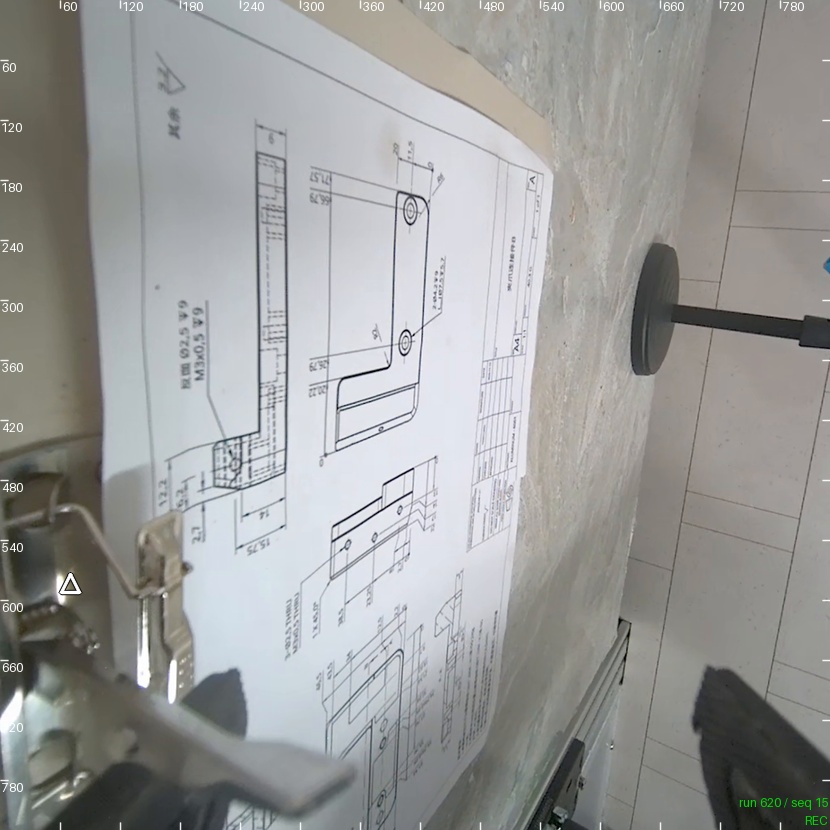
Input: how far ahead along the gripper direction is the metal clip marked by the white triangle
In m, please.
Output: 0.016 m
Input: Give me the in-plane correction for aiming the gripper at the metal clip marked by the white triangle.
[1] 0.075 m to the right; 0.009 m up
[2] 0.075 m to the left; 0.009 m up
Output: [2] 0.075 m to the left; 0.009 m up
